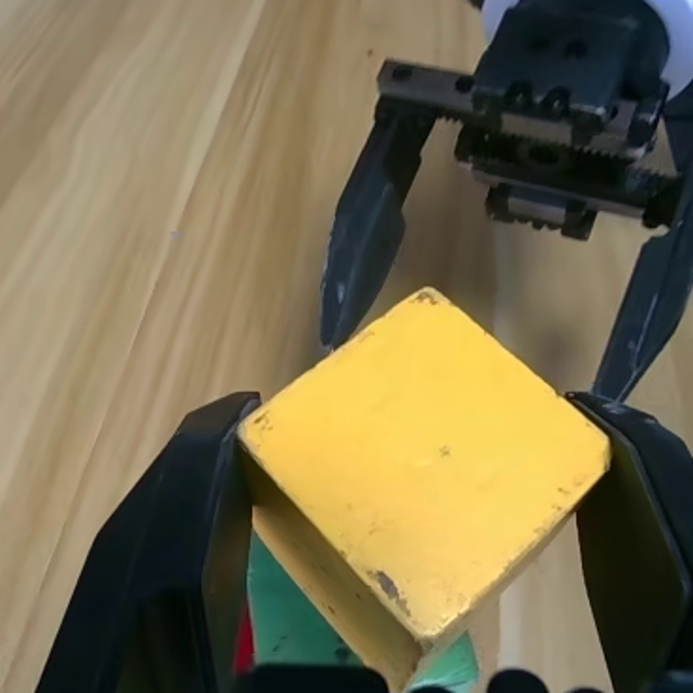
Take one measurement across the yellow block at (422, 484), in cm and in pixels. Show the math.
Physical size ≈ 3.7 cm
Edges: (312, 370), (512, 577)
Apparent size = sqrt((512 - 312)^2 + (577 - 370)^2) = 288 px
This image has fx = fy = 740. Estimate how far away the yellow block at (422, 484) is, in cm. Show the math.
Depth = focal length * physical size / apparent size = 740 * 3.7 / 288 = 9.5 cm
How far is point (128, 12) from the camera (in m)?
0.444
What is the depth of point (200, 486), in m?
0.089
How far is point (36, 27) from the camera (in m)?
0.430
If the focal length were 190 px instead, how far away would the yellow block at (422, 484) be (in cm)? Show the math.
Depth = focal length * physical size / apparent size = 190 * 3.7 / 288 = 2.4 cm
